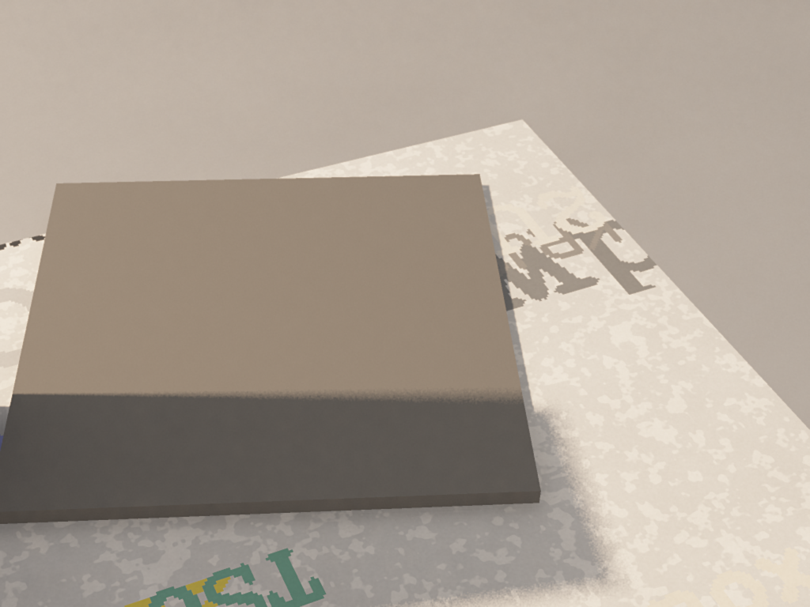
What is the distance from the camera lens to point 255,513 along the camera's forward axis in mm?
266

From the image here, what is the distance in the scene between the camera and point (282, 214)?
13.13 inches

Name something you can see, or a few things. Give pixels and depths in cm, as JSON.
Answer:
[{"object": "tile", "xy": [266, 353], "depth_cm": 29.6}]

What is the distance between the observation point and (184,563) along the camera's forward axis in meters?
0.257

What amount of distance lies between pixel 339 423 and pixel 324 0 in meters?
0.191

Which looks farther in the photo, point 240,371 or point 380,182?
point 380,182

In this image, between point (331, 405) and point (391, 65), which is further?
point (391, 65)

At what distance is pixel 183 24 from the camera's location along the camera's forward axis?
1.360 ft

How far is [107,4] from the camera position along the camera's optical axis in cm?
42.3

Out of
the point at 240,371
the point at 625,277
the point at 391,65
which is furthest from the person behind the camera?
the point at 391,65

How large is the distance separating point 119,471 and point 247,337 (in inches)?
1.80

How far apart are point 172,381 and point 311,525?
4.8 centimetres

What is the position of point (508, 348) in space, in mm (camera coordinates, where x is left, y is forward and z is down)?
(-23, 299, 10)

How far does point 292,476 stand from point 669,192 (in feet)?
0.462

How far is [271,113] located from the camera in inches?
14.89

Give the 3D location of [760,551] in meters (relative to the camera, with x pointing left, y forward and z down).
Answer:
(-0.069, 0.262, 0.048)

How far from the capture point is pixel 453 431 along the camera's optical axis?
0.916 ft

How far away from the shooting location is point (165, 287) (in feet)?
1.023
